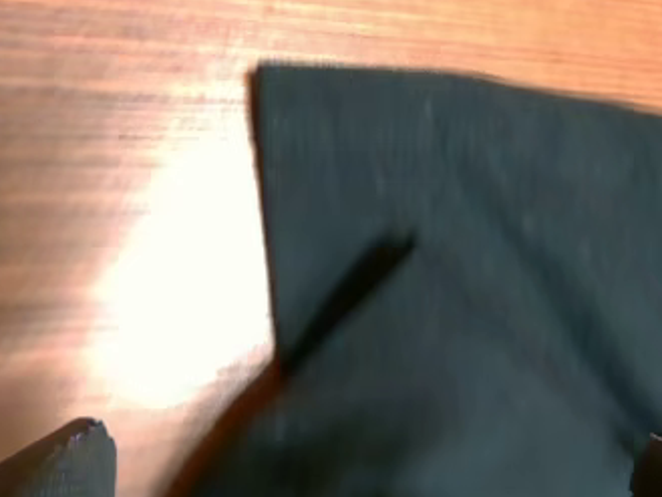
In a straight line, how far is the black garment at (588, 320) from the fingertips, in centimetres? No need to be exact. 11 cm.
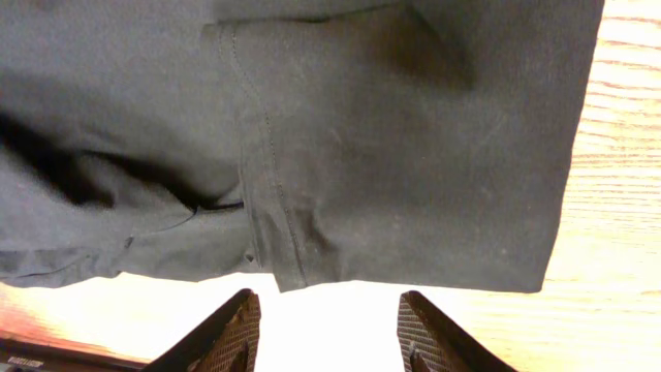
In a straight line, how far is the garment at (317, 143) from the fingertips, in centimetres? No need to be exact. 12 cm.
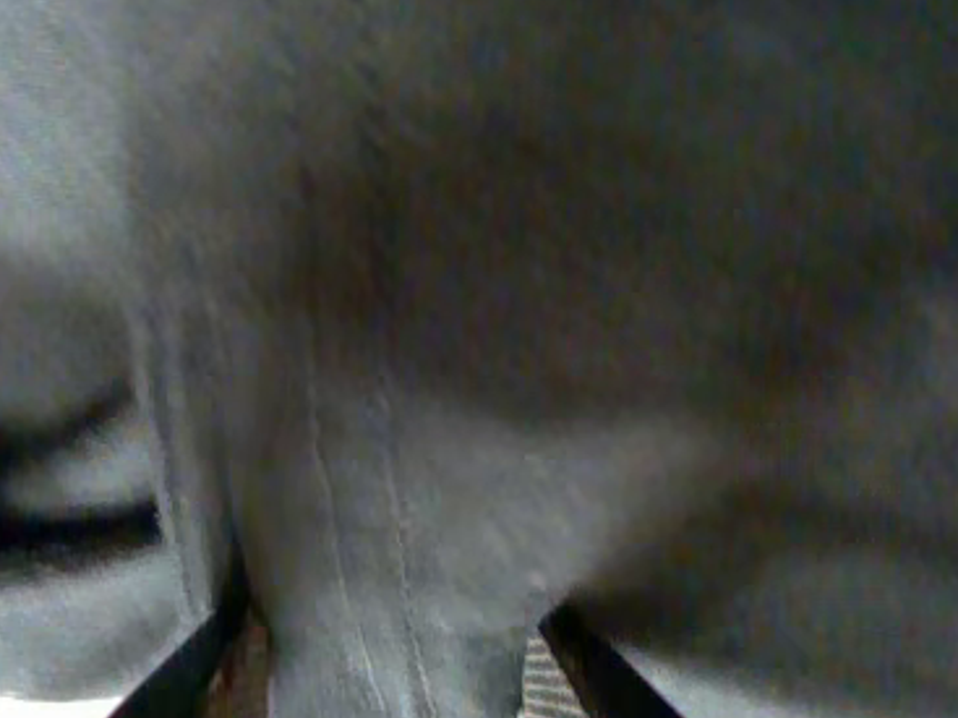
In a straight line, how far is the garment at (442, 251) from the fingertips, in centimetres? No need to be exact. 5 cm.
